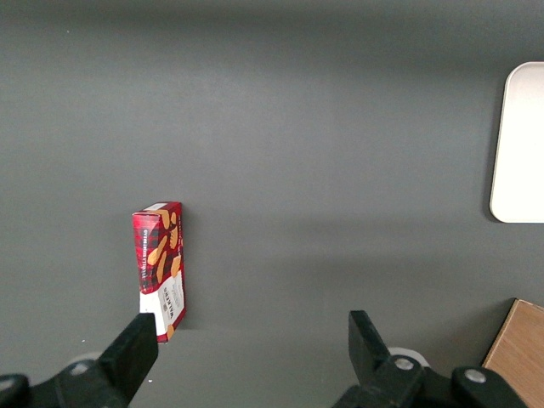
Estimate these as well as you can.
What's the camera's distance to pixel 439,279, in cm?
~57.4 centimetres

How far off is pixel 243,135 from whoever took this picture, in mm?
~533 millimetres

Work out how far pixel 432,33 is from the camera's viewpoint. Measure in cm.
~51.4 centimetres

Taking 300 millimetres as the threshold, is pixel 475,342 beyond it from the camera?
Yes

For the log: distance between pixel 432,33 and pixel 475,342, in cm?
~53.6 centimetres

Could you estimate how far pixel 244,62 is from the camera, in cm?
~51.6 centimetres

